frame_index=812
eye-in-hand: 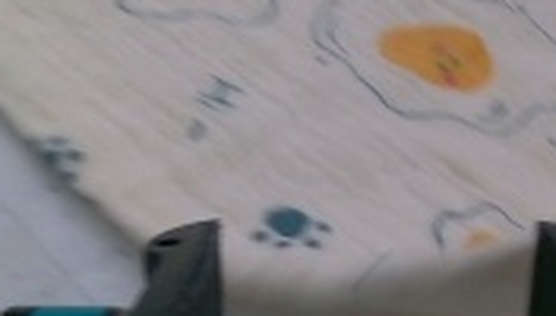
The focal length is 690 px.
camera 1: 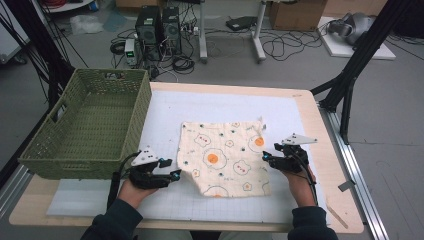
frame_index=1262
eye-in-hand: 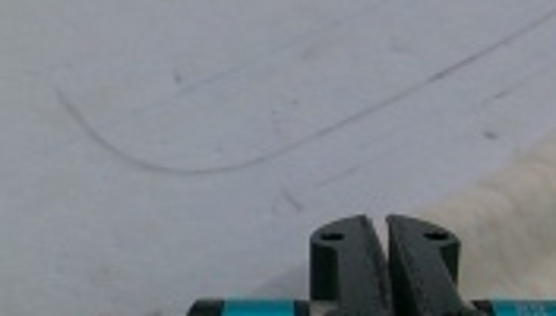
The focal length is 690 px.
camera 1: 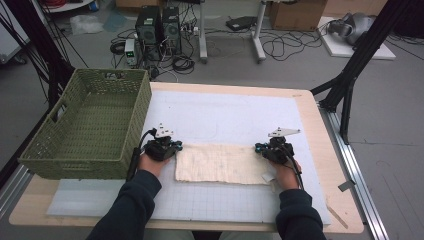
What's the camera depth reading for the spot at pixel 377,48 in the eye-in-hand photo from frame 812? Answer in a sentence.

The depth of the spot at pixel 377,48 in the eye-in-hand photo from frame 812 is 22.2 cm.

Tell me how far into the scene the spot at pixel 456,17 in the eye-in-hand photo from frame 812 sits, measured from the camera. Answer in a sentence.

From where the picture was taken, the spot at pixel 456,17 in the eye-in-hand photo from frame 812 is about 24.3 cm away.

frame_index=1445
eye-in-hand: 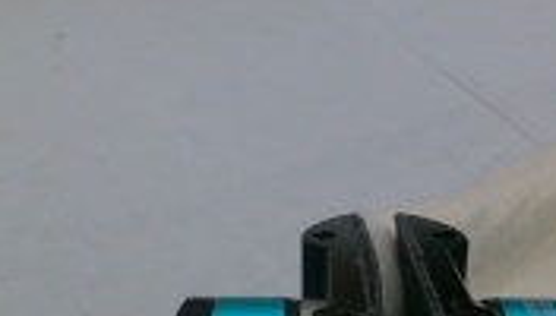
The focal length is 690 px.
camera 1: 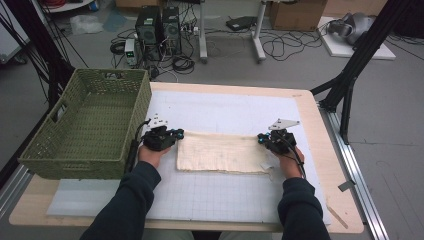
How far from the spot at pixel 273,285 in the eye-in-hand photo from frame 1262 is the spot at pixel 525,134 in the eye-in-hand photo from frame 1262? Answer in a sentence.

The direct distance between the spot at pixel 525,134 in the eye-in-hand photo from frame 1262 and the spot at pixel 273,285 in the eye-in-hand photo from frame 1262 works out to 6.4 cm.

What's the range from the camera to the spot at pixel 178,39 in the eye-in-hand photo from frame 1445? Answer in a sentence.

From where the picture was taken, the spot at pixel 178,39 in the eye-in-hand photo from frame 1445 is about 23.2 cm away.

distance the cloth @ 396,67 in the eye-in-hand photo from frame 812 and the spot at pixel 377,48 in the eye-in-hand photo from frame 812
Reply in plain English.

Straight-line distance, the cloth @ 396,67 in the eye-in-hand photo from frame 812 to the spot at pixel 377,48 in the eye-in-hand photo from frame 812: 1.0 cm.

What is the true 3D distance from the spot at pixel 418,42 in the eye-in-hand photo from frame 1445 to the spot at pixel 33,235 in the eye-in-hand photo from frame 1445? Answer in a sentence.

A string stretched from the spot at pixel 418,42 in the eye-in-hand photo from frame 1445 to the spot at pixel 33,235 in the eye-in-hand photo from frame 1445 would measure 15.1 cm.

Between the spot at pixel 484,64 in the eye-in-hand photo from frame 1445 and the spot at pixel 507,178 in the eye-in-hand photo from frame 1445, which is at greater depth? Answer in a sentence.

Of the two, the spot at pixel 484,64 in the eye-in-hand photo from frame 1445 and the spot at pixel 507,178 in the eye-in-hand photo from frame 1445, the farther is the spot at pixel 484,64 in the eye-in-hand photo from frame 1445.

